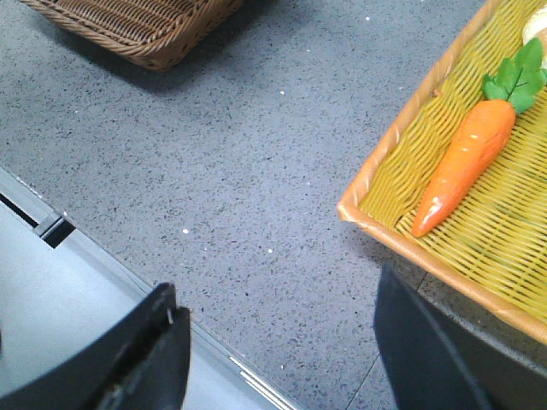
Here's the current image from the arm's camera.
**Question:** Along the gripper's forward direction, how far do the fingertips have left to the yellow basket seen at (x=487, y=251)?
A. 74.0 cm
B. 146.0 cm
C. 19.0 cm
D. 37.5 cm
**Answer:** C. 19.0 cm

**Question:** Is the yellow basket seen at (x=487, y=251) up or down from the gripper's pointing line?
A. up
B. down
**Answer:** B. down

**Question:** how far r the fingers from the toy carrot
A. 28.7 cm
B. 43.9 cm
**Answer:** A. 28.7 cm

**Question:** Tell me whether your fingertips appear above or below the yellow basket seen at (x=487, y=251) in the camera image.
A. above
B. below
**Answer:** B. below

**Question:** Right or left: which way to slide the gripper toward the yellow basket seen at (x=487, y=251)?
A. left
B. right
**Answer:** B. right

